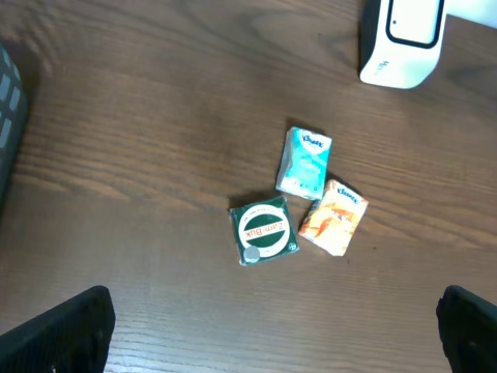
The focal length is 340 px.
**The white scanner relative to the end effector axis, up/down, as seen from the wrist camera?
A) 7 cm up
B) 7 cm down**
A

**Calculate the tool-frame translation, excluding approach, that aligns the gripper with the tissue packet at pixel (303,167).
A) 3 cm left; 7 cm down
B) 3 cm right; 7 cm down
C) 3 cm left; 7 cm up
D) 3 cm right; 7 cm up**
B

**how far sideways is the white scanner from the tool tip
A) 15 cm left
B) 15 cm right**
B

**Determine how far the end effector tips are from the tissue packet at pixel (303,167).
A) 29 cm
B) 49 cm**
A

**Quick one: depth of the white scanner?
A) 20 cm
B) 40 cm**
B

